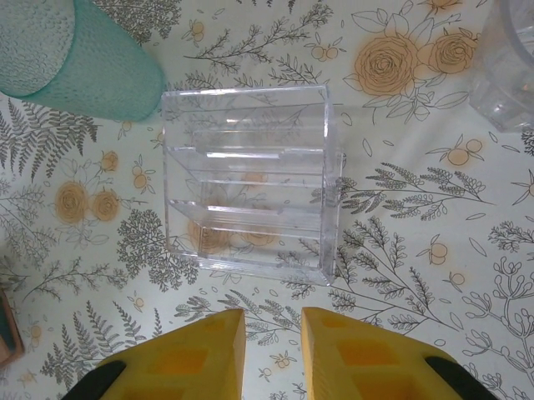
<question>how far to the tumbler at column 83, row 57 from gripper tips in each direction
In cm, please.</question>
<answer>10.9 left, 6.7 up and 13.8 forward</answer>
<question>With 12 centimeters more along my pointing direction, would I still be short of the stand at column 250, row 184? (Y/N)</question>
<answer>Y</answer>
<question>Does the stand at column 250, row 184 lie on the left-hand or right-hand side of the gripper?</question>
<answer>left</answer>
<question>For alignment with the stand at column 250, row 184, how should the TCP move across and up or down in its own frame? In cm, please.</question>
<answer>1.4 left and 2.2 down</answer>
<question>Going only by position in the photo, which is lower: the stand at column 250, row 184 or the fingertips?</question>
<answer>the fingertips</answer>
